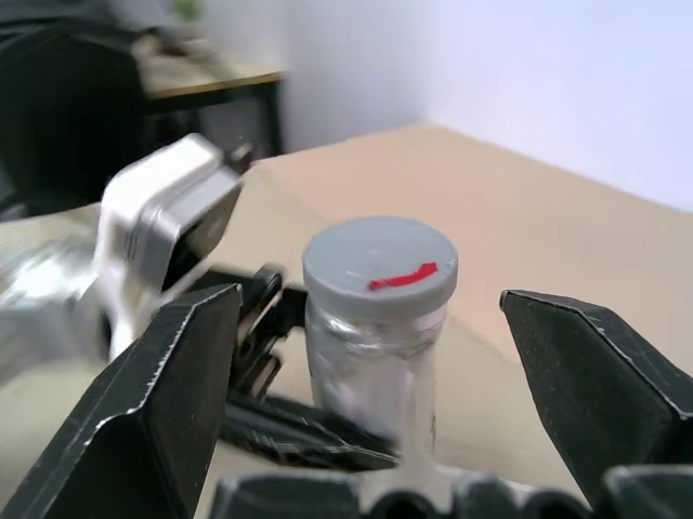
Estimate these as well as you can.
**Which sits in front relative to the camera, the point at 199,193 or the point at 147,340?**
That would be the point at 147,340.

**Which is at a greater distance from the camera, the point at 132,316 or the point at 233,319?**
The farther one is the point at 132,316.

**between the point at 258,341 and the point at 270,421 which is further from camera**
The point at 258,341, I'd say.

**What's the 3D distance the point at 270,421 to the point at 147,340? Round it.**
Looks like 9 centimetres.

